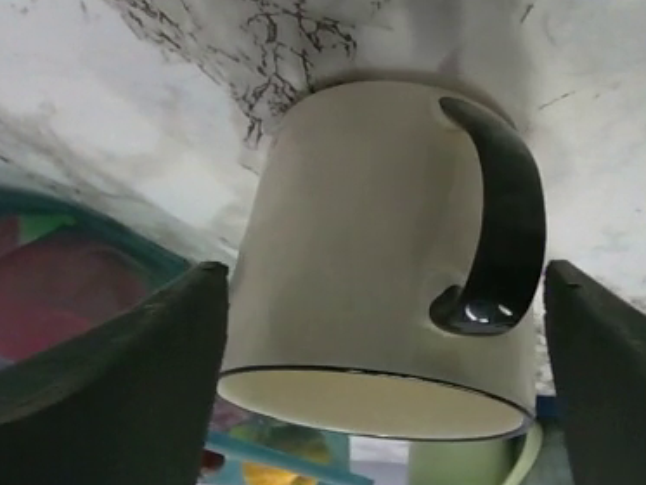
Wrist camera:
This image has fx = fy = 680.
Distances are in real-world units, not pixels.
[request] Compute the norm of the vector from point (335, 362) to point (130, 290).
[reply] 0.195 m
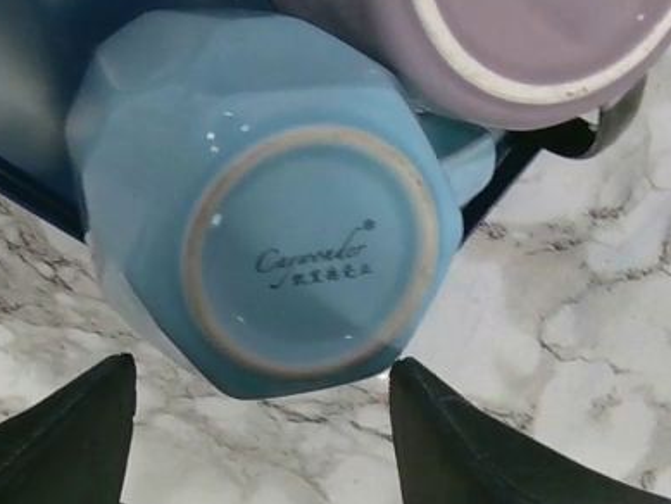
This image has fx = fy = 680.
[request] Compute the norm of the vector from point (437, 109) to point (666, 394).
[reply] 0.238 m
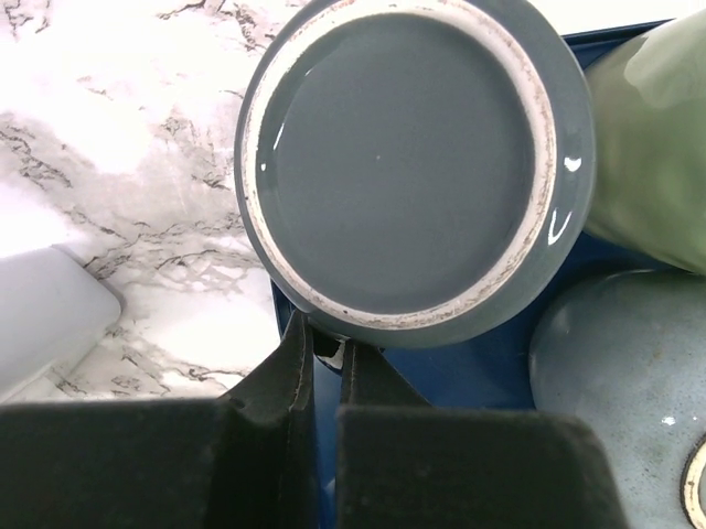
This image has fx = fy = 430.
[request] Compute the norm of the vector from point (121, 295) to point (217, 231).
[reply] 0.057 m
